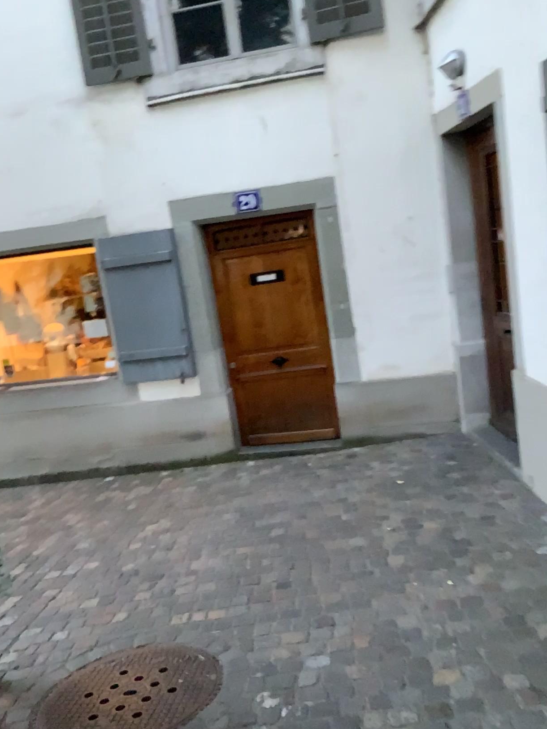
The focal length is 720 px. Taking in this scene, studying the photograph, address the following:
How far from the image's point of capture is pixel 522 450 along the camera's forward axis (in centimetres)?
432

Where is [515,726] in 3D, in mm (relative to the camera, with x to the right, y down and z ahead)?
(738, 1101, 2195)

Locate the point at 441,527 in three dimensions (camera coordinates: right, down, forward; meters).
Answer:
(0.90, 0.88, 3.86)

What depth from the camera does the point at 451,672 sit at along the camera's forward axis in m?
2.54

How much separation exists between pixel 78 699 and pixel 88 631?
0.57 meters

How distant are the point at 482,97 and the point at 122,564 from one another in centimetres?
342

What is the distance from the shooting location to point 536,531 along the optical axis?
361 cm

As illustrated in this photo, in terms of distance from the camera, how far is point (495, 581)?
3151 mm

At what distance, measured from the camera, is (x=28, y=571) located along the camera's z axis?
4349 millimetres

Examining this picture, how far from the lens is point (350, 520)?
421cm

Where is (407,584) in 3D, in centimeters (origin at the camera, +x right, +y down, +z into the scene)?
(61, 100, 327)

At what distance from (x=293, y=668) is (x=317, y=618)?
0.38 m

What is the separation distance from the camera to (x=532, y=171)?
3.48 meters

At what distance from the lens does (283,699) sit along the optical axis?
257 centimetres

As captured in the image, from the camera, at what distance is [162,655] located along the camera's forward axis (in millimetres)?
3057
